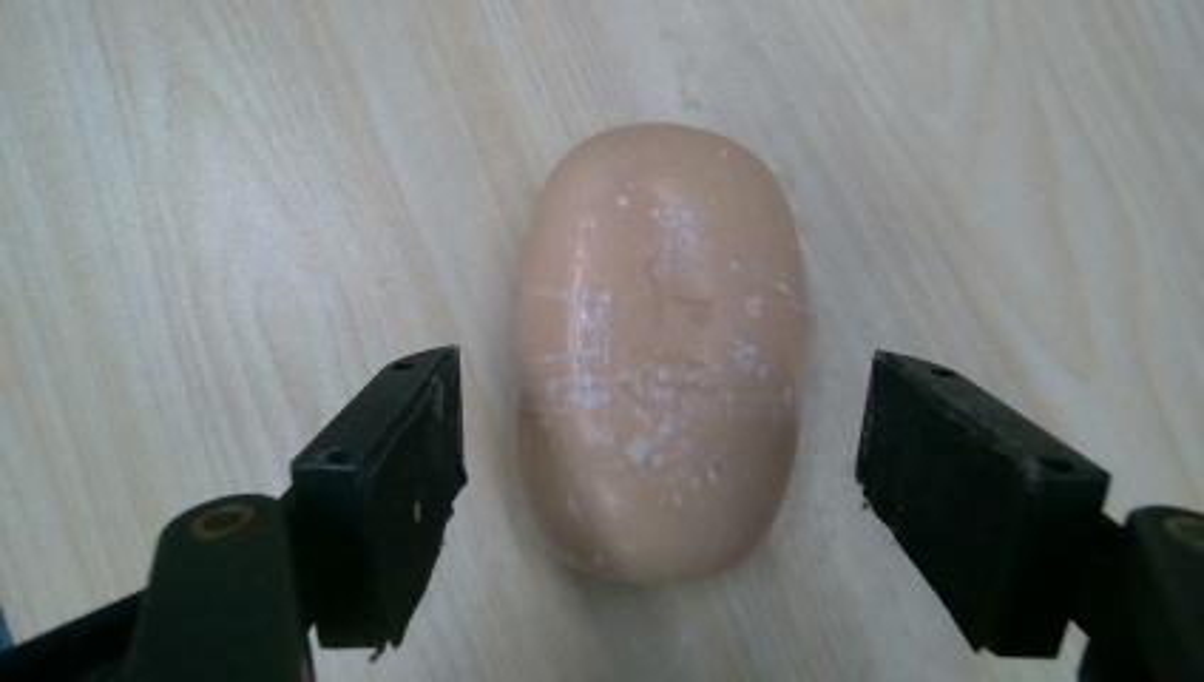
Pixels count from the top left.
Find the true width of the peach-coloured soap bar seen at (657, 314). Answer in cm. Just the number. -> 5.5
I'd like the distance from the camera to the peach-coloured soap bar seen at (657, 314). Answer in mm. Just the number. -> 116
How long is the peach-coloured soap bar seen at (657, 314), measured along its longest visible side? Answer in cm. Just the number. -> 9.1
